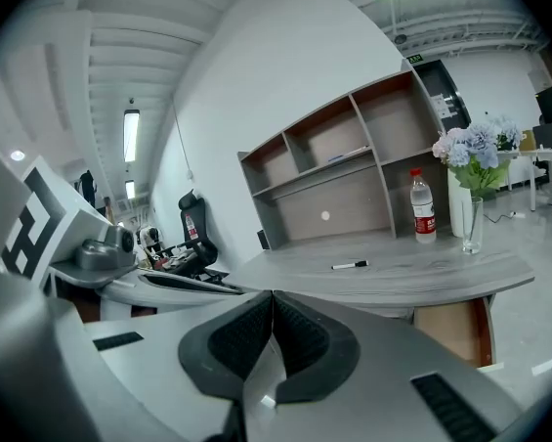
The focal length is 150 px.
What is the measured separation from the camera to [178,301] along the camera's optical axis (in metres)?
0.071

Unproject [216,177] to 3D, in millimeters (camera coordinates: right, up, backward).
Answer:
(-536, 392, -1238)

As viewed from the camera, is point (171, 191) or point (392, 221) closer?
point (392, 221)

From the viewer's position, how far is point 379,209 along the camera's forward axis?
57.7 centimetres

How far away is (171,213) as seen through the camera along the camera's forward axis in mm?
2481

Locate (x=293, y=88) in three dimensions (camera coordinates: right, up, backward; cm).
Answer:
(9.7, 70.0, -62.0)

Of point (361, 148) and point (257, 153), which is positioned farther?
point (257, 153)

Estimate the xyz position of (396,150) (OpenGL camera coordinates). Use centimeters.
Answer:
(48.4, 28.1, -46.3)

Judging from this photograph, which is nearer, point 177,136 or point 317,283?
point 317,283

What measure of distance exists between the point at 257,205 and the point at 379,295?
2.273 feet

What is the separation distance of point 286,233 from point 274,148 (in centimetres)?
50.7

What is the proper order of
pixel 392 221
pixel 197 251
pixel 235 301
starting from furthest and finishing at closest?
pixel 197 251 → pixel 392 221 → pixel 235 301

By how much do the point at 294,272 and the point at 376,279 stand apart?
0.272m

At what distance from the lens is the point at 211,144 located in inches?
45.51

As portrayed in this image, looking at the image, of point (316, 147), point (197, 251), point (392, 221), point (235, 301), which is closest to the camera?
point (235, 301)

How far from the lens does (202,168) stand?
4.424 ft

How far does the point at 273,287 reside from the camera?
45.4cm

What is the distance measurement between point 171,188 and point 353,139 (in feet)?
8.625

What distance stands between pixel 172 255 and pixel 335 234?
1.677 m

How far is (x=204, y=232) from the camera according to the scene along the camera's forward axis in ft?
4.580

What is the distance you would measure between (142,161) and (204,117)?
2.861 m

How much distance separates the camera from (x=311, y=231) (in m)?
0.816

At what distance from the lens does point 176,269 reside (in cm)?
108.2
